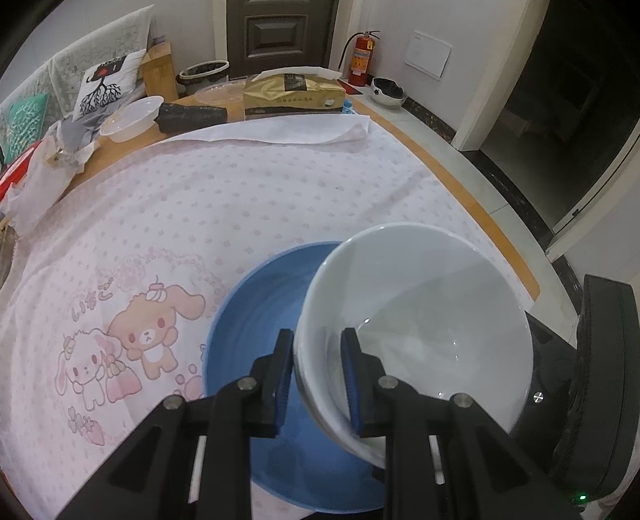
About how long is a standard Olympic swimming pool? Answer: A standard Olympic swimming pool is 50 metres long.
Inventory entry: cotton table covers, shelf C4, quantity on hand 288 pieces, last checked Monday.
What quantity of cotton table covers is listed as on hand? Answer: The entry lists 288 pieces on hand.
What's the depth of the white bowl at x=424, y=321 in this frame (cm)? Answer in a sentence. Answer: The depth of the white bowl at x=424, y=321 is 14 cm.
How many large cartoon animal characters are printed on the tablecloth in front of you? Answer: Two characters
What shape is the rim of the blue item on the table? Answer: Round
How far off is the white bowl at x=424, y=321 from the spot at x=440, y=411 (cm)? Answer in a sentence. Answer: The spot at x=440, y=411 and the white bowl at x=424, y=321 sit about 9 cm from each other.
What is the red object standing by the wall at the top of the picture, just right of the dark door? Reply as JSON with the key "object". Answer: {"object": "fire extinguisher"}
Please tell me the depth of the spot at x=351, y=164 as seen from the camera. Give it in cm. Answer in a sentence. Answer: The spot at x=351, y=164 sits 30 cm from the camera.
